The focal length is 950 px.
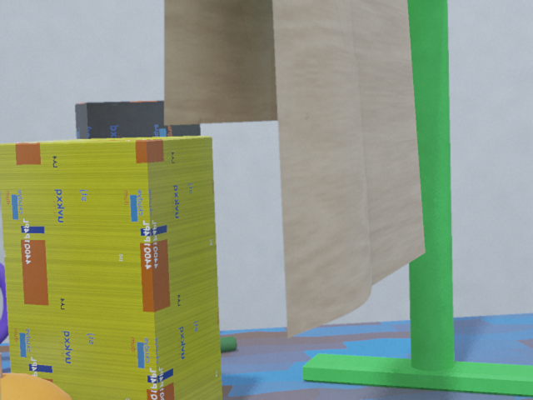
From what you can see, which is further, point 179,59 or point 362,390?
point 362,390

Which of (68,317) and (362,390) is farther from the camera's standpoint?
(362,390)

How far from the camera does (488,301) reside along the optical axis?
9.514 feet

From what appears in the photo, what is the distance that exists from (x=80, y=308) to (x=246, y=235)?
2582 millimetres

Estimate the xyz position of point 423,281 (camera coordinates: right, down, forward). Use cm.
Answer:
(9.4, 4.9, 56.9)

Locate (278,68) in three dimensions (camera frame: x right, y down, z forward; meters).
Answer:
(0.004, -0.038, 0.275)

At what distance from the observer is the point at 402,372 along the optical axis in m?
0.577

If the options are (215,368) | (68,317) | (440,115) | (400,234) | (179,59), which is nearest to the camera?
(179,59)

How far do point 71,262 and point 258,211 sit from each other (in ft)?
8.421

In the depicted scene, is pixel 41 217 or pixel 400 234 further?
pixel 41 217

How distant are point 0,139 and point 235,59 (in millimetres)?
3013

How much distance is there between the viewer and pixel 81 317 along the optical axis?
465mm

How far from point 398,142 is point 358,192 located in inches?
3.04

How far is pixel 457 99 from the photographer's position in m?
2.865

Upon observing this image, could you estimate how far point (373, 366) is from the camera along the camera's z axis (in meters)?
0.588

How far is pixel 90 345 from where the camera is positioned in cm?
46.5

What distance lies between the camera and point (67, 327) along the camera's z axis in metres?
0.469

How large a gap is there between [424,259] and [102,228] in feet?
0.682

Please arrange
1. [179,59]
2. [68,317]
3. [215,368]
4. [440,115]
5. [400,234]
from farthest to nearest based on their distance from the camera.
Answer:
[440,115] → [215,368] → [68,317] → [400,234] → [179,59]

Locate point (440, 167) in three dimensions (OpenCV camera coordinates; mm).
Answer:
(103, -19, 562)

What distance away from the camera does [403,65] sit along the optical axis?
42.0 cm

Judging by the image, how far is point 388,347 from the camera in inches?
26.84

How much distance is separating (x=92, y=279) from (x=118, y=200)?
0.043 meters
